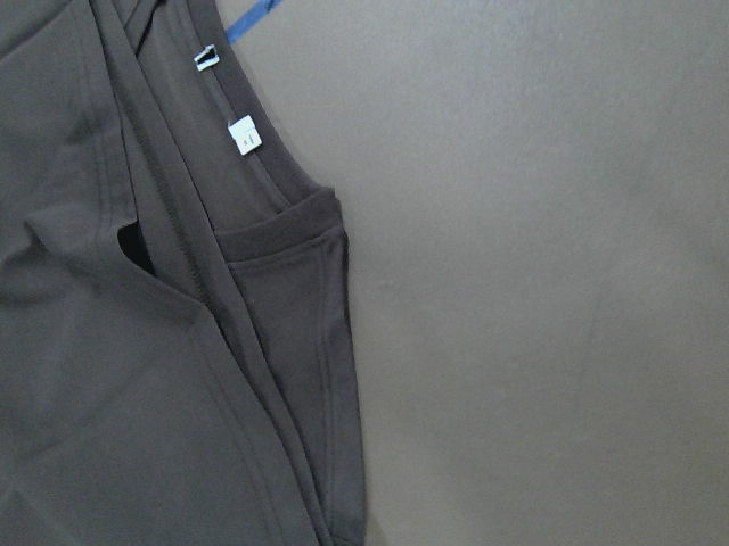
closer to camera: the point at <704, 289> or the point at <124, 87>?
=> The point at <704, 289>.
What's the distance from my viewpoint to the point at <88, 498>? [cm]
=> Approx. 27.0 centimeters.
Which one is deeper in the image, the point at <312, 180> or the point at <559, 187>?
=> The point at <312, 180>.
